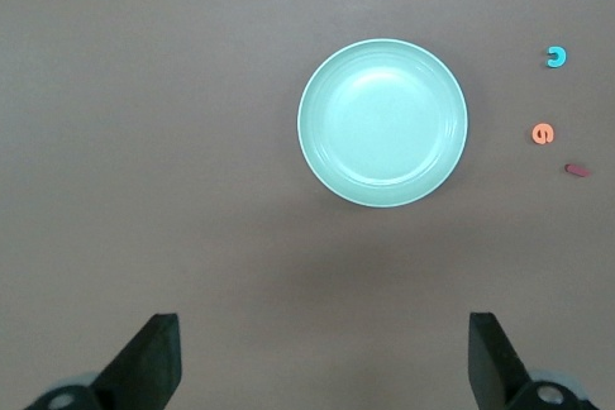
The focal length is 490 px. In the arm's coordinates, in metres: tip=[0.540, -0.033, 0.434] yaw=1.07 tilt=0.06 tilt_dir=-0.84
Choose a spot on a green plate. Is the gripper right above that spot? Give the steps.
Green plate: at (382, 119)
Spot straight below the gripper: (356, 137)
Gap right in the picture ≈ 0.033 m
Gap up in the picture ≈ 0.021 m
Picture right, in the arm's axes = (cos(yaw), sin(yaw)) = (cos(1.07), sin(1.07)) = (0.480, 0.877)
Picture up, in the arm's axes = (-sin(yaw), cos(yaw)) = (-0.877, 0.480)
Move = gap right × picture right + gap up × picture up = 0.033 × (0.480, 0.877) + 0.021 × (-0.877, 0.480) = (-0.003, 0.039) m
New position = tip + move = (0.540, -0.033) + (-0.003, 0.039) = (0.537, 0.006) m
Distance to move = √((-0.003)² + 0.039²) = 0.039 m
Lined up (within 0.02 m)? 0.039 ≥ 0.02, so no
